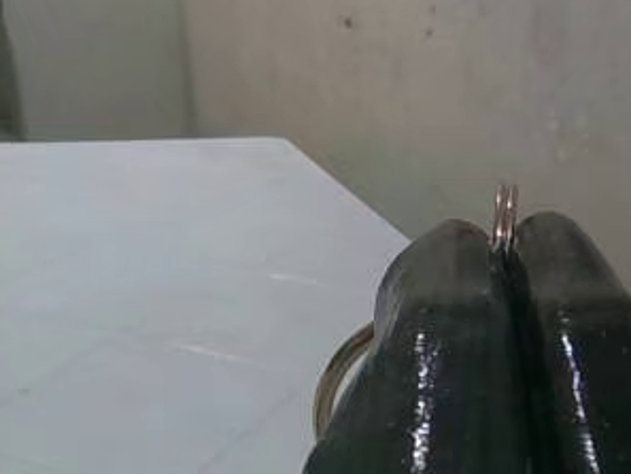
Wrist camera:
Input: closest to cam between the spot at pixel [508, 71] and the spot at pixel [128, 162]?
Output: the spot at pixel [508, 71]
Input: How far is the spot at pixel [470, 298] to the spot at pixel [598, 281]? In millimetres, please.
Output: 14 millimeters
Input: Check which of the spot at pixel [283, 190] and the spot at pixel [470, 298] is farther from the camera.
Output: the spot at pixel [283, 190]
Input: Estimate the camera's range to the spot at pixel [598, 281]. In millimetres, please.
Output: 78 millimeters
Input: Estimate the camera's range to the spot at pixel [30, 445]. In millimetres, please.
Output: 384 millimeters
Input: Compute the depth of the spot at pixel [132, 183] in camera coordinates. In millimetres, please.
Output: 837 millimeters
